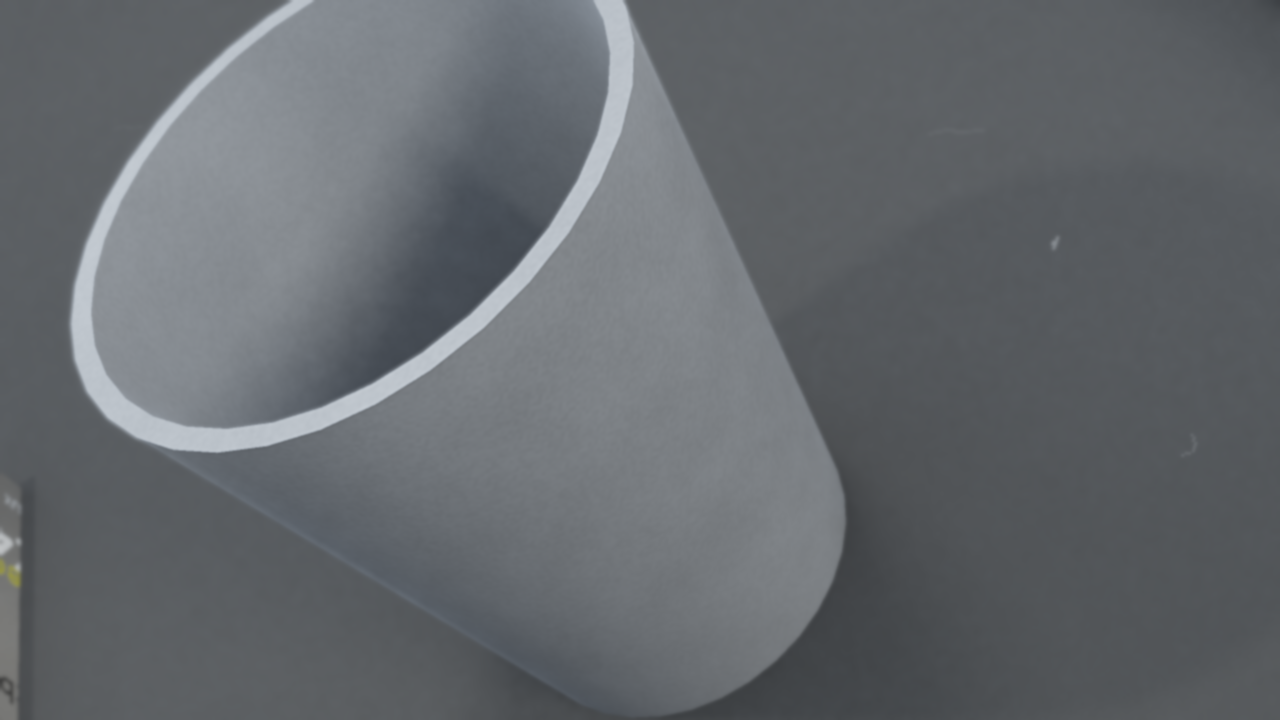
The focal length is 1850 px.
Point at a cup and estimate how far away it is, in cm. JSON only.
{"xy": [542, 424], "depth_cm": 20.8}
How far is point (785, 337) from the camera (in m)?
0.302
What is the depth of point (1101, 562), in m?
0.251
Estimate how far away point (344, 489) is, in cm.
20.8
